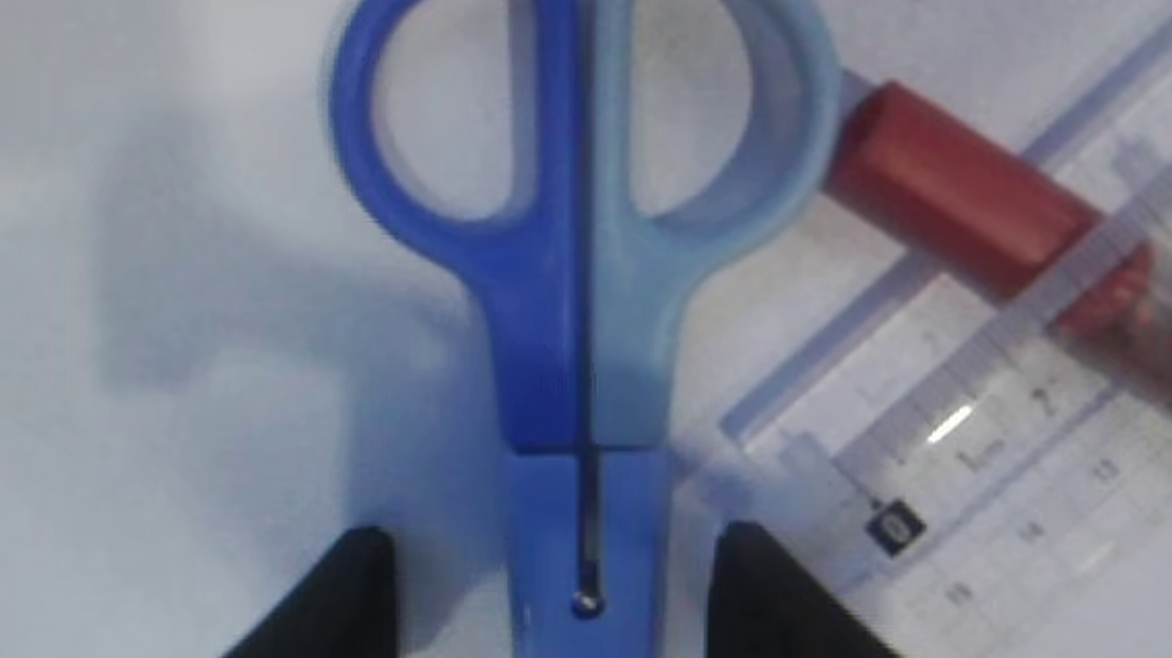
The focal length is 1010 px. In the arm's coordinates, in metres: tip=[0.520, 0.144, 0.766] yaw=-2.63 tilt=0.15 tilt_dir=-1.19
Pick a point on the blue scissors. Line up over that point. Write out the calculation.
Blue scissors: pixel (582, 283)
Spot straight below the gripper: (549, 594)
Offset right in the image ~ 0.003 m
Offset up in the image ~ 0.037 m
Image right, in the arm's axes = (cos(yaw), sin(yaw)) = (cos(-2.63), sin(-2.63)) = (-0.872, -0.490)
Image up, in the arm's axes = (-sin(yaw), cos(yaw)) = (0.490, -0.872)
Move = offset right * image right + offset up * image up = 0.003 * (-0.872, -0.490) + 0.037 * (0.490, -0.872) = (0.016, -0.034) m
Target = tip + move = (0.520, 0.144) + (0.016, -0.034) = (0.536, 0.110) m
Distance to move = sqrt(0.016**2 + (-0.034)**2) = 0.038 m
Lined up to begin with (within 0.02 m)? 0.038 >= 0.02, so no
